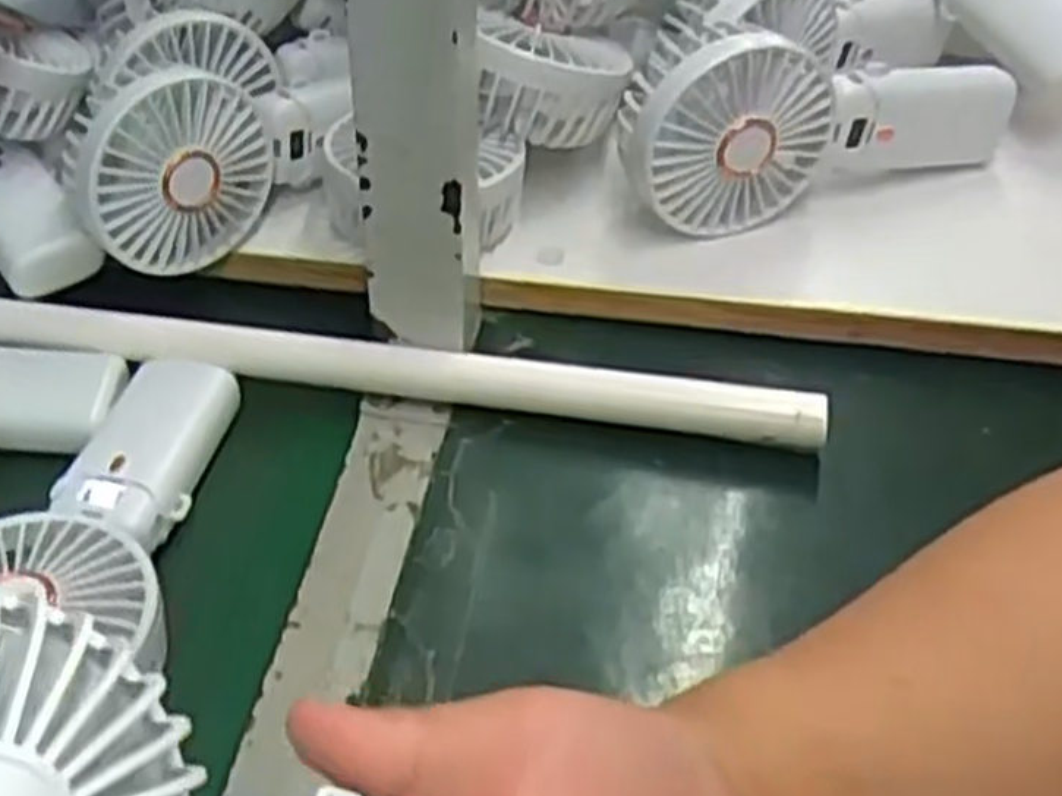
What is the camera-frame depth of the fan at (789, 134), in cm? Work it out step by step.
Edge pixels: (630, 187), (1013, 79)
Real size parallel to the image plane ≈ 17.5 cm
Size in pixels = √((1013 − 630)² + (187 − 79)²) = 398 px
Focal length ≈ 1160 px
Distance = focal length × real size / size in pixels = 1160 × 17.5 / 398 = 51.0 cm
